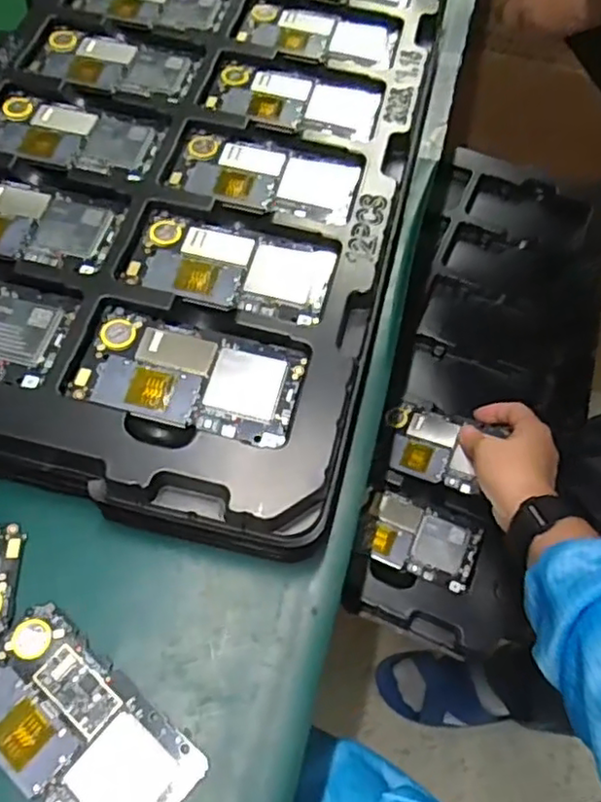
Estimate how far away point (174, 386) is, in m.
0.361
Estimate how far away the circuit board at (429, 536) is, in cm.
55.3
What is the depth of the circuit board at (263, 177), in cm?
43.7
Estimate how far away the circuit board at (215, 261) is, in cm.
40.1
